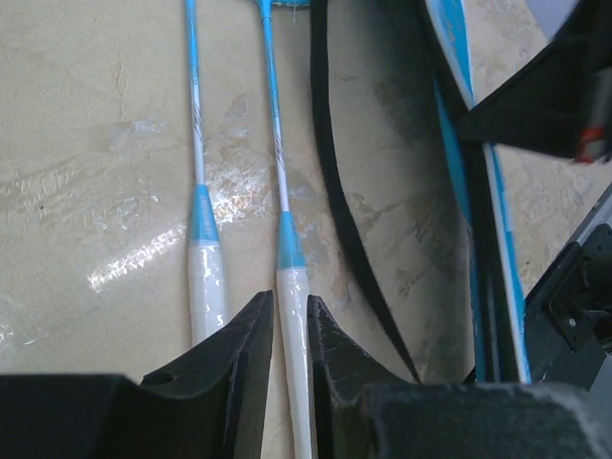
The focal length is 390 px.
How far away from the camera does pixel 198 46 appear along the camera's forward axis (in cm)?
33.5

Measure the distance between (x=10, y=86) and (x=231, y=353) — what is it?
28.4 centimetres

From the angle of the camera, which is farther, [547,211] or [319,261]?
[547,211]

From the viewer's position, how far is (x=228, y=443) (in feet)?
0.20

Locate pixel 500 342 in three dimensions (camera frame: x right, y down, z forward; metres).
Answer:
(0.134, 0.078, 0.266)

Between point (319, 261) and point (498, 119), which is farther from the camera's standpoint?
point (319, 261)

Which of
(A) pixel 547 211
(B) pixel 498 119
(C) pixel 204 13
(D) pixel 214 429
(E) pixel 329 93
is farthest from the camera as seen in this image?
(A) pixel 547 211

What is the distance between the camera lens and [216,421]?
54 millimetres

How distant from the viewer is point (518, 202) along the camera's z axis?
18.90 inches

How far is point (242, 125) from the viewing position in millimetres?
337

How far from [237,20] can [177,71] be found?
0.08m

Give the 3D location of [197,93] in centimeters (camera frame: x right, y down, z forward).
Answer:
(-8.6, -10.8, 31.4)

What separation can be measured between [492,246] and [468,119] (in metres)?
0.09

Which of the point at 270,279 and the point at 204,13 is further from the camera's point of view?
the point at 204,13

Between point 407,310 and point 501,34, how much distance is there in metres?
0.44

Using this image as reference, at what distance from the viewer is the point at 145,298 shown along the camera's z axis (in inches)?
10.68

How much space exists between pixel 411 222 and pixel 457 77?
0.16 metres

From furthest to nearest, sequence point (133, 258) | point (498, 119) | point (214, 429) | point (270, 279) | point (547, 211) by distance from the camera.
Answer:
point (547, 211) → point (270, 279) → point (133, 258) → point (498, 119) → point (214, 429)

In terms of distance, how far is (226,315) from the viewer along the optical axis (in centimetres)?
27.3

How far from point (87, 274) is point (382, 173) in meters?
0.27

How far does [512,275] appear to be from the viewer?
0.26 meters

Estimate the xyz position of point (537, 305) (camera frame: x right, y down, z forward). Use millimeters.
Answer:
(267, 87, 444)

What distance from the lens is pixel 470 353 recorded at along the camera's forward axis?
15.25 inches
